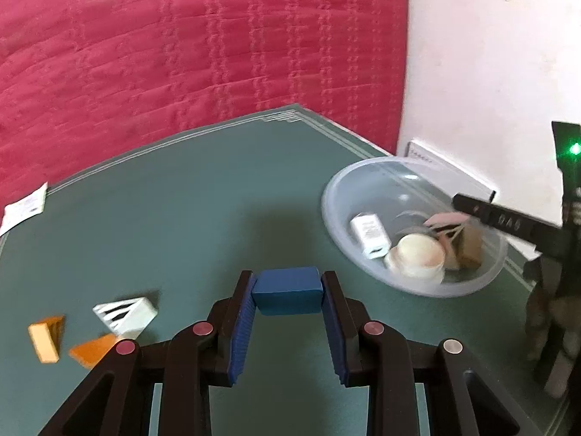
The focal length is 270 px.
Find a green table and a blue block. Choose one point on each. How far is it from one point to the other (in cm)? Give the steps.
Green table: at (186, 216), depth ≈ 32.2 cm
Blue block: at (286, 293), depth ≈ 10.4 cm
Offset across the image ≈ 13.5 cm
Depth offset = 32.2 − 10.4 = 21.8 cm
Straight-line distance = √(offset across the image² + depth offset²) = √(13.5² + 21.8²) = 25.6 cm
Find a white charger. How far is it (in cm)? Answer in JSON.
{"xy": [369, 233], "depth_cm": 26.0}
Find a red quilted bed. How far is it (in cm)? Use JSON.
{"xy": [160, 35], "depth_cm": 41.8}
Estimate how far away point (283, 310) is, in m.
0.110
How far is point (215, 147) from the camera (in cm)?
46.7
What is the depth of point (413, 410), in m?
0.044
